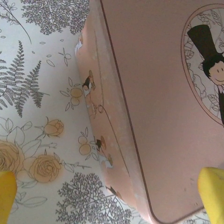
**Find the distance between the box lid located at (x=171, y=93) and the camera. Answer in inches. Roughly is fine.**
5 inches

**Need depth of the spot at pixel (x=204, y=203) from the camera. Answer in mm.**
92 millimeters

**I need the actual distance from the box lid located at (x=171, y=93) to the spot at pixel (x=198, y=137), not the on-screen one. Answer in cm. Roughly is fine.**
4 centimeters

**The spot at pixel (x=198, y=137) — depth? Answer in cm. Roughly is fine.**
14 centimeters

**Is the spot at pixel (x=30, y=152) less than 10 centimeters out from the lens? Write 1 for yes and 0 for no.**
0

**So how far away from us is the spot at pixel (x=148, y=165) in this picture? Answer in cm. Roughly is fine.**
12 centimeters

